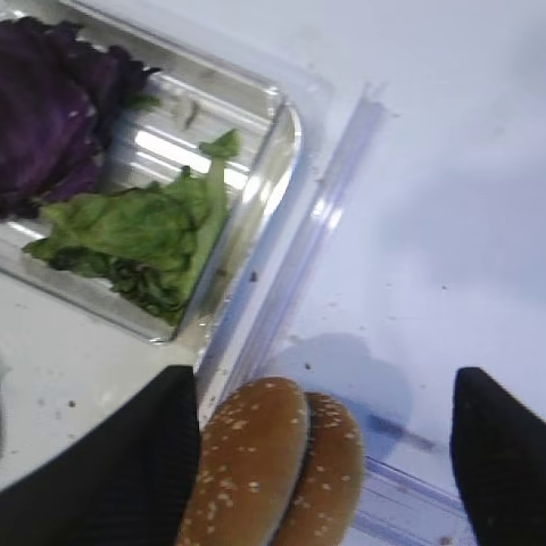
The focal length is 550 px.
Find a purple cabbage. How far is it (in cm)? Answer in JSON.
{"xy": [43, 97], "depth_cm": 27.6}
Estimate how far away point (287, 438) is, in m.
0.230
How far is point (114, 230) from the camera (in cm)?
27.8
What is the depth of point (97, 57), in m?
0.285
